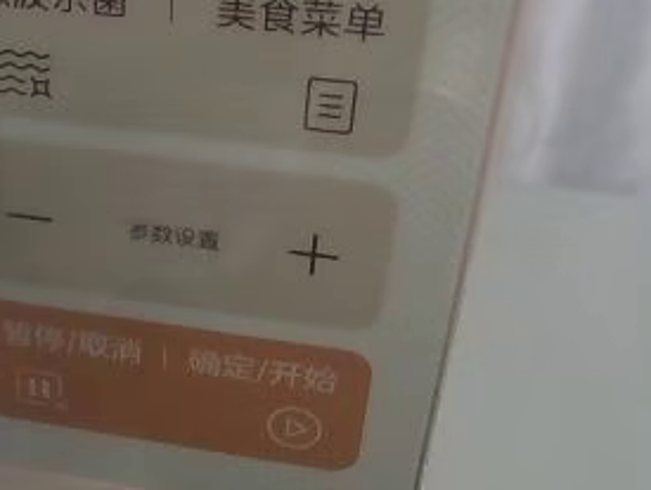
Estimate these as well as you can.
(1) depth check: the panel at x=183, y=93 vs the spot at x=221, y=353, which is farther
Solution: The spot at x=221, y=353 lies farther out.
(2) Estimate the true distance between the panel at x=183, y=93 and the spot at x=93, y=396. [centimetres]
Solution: Approximately 5.2 centimetres.
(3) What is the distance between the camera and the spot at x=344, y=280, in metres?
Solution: Around 0.123 metres.
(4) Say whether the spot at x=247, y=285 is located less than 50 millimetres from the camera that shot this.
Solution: No.
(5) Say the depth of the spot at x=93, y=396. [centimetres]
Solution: 13.8 centimetres, roughly.
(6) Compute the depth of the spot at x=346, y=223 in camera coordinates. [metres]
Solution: Estimated at 0.119 metres.
